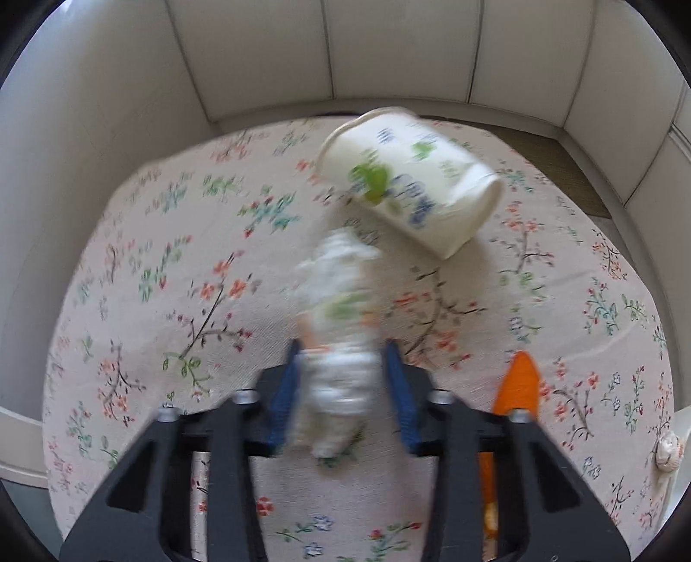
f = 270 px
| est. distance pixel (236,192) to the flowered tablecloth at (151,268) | 8.3 centimeters |
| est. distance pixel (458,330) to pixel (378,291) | 4.6 centimeters |
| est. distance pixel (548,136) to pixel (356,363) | 107.7 centimeters |
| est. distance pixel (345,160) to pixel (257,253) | 7.2 centimeters |
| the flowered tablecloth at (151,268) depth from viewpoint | 15.2 centimeters |
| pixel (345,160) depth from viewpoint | 12.1 centimeters |
